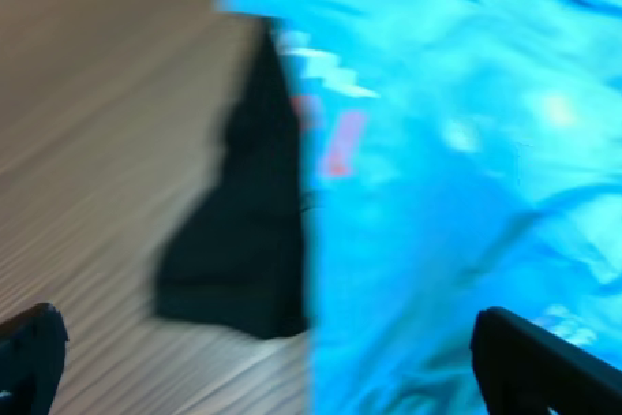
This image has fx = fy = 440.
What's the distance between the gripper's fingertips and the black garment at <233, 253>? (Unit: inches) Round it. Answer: 7
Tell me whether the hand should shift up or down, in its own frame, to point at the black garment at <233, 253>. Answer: down
